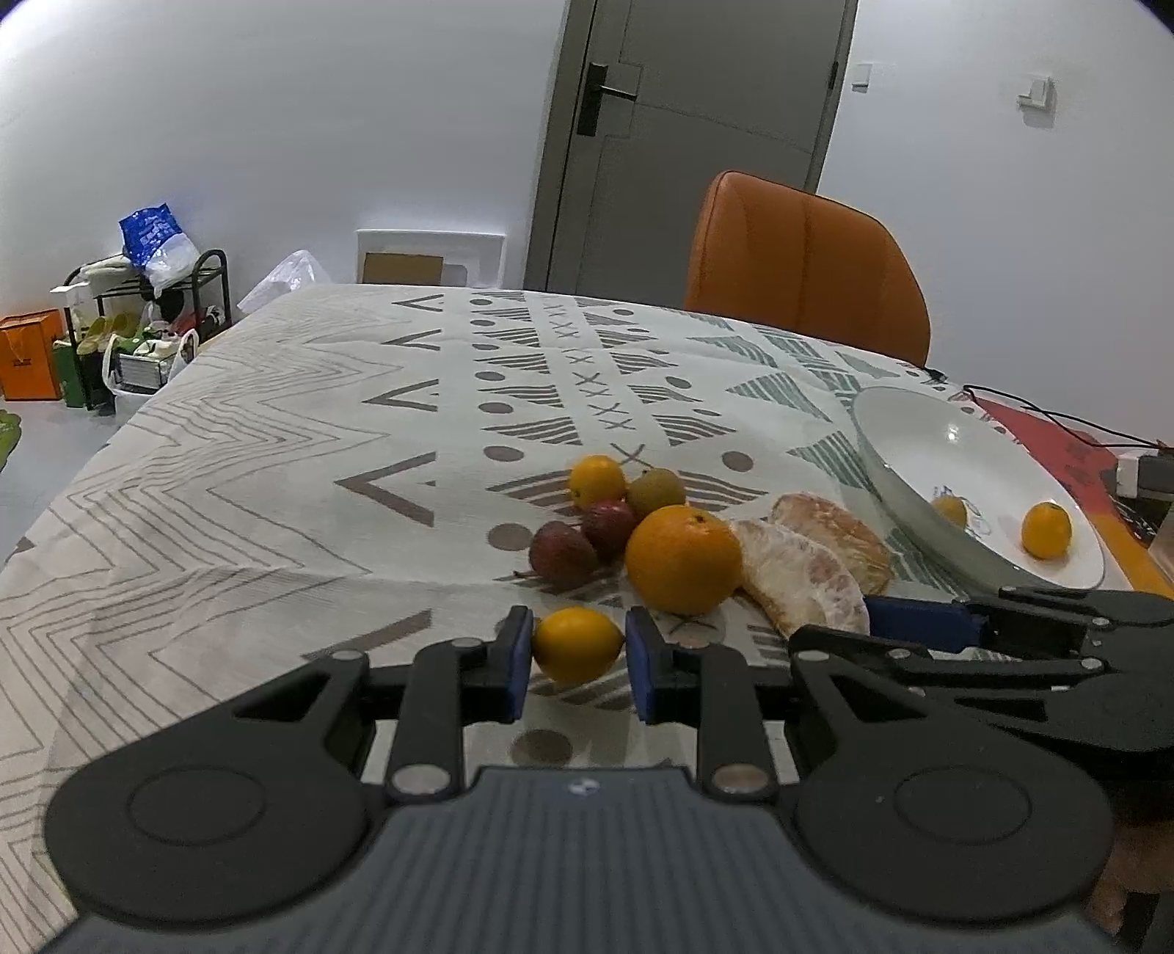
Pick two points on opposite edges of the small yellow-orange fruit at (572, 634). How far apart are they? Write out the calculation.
Actual span ≈ 2.1 cm
Edge pixels: (561, 609), (594, 679)
Apparent span = √((594 - 561)² + (679 - 609)²) = 77 px
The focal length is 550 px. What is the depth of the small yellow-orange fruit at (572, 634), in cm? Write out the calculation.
Depth = focal length × actual span / apparent span = 550 × 2.1 / 77 = 15.0 cm
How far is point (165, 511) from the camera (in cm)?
18.5
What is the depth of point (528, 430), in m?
0.273
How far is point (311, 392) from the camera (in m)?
0.279
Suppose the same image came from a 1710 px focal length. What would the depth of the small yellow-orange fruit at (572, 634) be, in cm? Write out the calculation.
Depth = focal length × actual span / apparent span = 1710 × 2.1 / 77 = 46.6 cm
